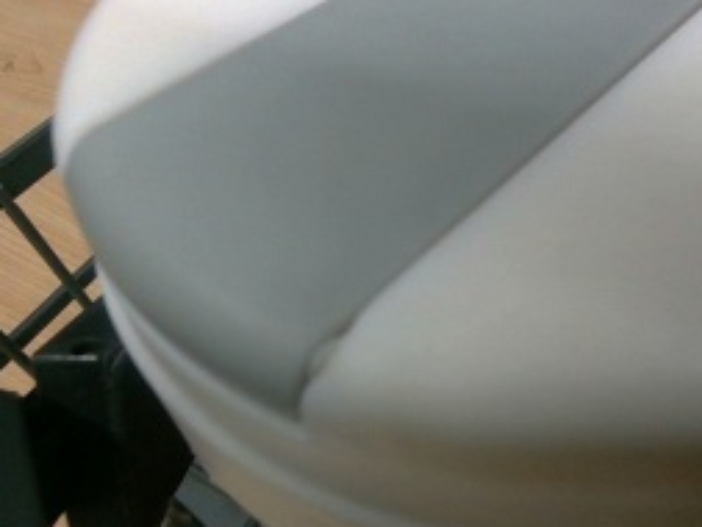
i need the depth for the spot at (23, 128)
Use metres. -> Its depth is about 0.314 metres.
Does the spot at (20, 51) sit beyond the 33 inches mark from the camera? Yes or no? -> No
